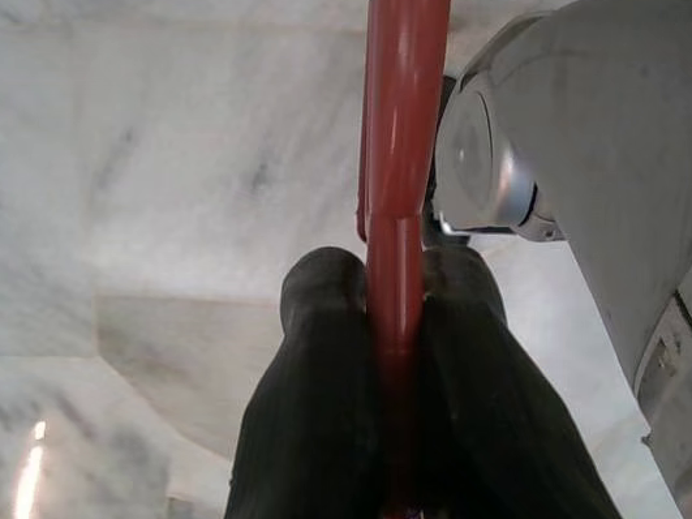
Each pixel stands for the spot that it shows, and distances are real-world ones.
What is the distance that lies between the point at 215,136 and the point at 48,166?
20.9cm

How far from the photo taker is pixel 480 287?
0.08 metres

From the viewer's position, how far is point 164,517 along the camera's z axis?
73.4 centimetres

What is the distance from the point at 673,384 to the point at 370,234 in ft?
0.29

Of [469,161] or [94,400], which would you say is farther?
[94,400]

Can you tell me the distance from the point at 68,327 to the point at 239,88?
374mm

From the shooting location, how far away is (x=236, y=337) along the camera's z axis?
65.0 centimetres

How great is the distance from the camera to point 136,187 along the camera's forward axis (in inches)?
24.35

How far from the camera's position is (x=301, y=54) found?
56.4 cm

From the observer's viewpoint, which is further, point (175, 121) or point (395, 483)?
point (175, 121)

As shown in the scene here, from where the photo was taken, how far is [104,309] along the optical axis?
65.4 cm

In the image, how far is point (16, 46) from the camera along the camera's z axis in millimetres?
583

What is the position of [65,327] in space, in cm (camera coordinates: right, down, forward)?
(-35.7, 8.8, 66.9)

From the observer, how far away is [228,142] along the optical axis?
1.960 feet

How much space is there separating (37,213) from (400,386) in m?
0.69

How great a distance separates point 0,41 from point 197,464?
0.56 metres

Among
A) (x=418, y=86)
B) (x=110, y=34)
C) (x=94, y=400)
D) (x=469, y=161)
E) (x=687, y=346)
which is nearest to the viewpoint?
(x=418, y=86)

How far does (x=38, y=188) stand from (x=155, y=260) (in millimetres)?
165

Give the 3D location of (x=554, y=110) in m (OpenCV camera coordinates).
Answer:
(0.069, -0.050, 0.174)

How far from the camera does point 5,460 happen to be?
73.0 cm

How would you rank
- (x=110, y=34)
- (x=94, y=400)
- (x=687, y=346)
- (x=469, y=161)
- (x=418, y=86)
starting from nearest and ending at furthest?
(x=418, y=86) → (x=687, y=346) → (x=469, y=161) → (x=110, y=34) → (x=94, y=400)

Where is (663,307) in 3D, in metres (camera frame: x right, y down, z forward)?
(0.073, 0.011, 0.121)

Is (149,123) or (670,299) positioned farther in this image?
(149,123)
